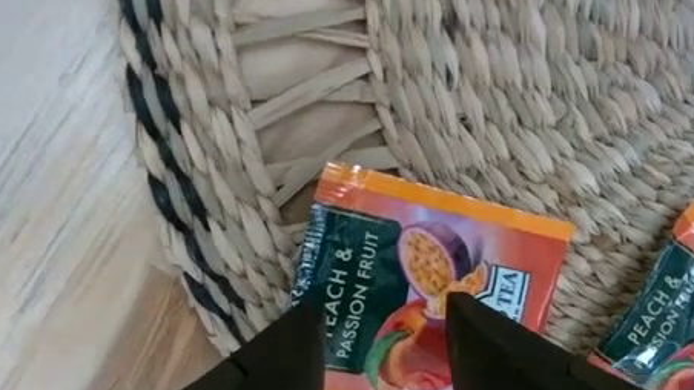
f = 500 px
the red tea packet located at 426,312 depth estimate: 5 in
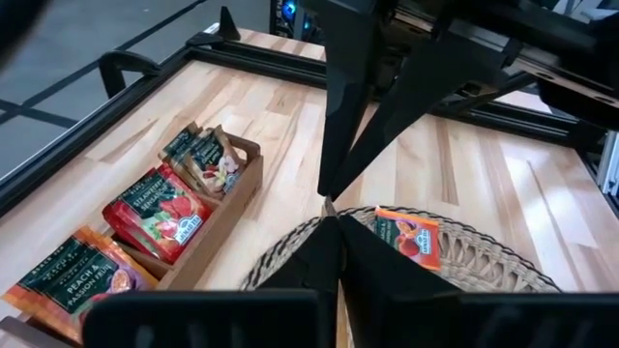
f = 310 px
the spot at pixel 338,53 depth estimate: 5 in
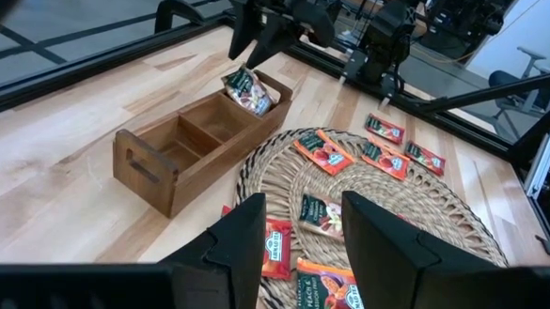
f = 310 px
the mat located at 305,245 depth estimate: 13 in
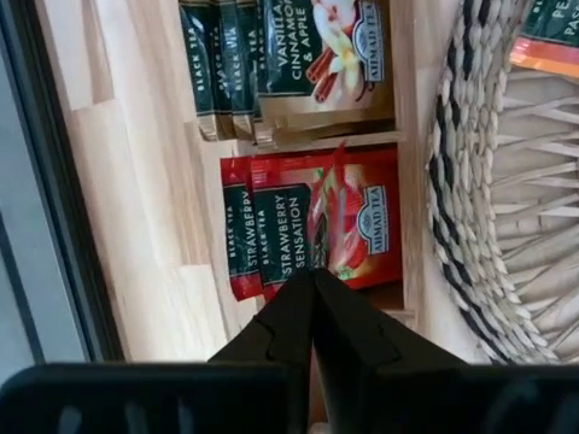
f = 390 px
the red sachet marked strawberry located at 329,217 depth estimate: 7 in
